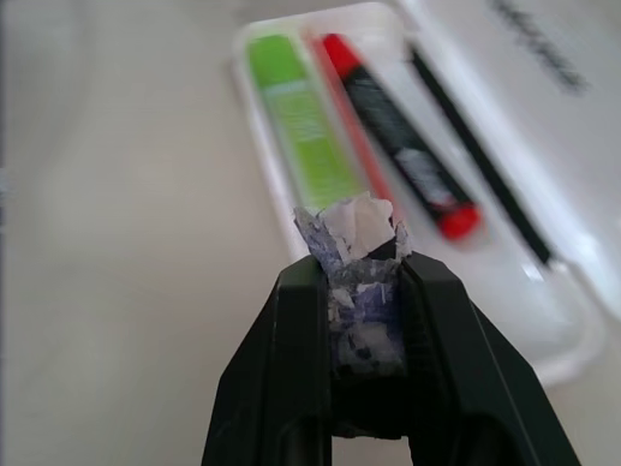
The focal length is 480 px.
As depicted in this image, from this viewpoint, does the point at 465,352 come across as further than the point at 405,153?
No

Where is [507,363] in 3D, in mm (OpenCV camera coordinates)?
(27, 18, 64)

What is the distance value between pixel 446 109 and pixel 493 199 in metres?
0.053

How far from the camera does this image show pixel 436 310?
69 millimetres

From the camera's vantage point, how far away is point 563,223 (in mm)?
195

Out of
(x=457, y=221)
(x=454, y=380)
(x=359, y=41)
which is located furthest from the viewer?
(x=359, y=41)

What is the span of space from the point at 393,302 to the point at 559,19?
0.144 meters

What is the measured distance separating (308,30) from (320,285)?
0.203 metres

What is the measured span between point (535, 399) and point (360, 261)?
0.034 m

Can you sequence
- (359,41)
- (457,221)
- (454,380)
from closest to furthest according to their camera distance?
(454,380)
(457,221)
(359,41)

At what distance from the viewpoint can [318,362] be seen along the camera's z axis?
0.207ft

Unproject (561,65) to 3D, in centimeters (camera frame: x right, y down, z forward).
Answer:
(9.4, -6.3, 17.2)

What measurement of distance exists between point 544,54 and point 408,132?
60mm

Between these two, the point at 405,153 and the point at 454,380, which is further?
the point at 405,153

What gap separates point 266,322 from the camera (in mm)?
73

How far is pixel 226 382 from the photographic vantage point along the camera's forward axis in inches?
2.60

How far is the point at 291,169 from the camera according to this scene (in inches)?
8.04

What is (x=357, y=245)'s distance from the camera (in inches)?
3.30

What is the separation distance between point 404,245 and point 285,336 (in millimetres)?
30

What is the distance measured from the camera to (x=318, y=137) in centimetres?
20.6

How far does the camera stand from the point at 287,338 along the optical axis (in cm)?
6.7

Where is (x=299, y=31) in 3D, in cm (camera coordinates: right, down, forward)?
(-0.6, -10.5, 24.4)
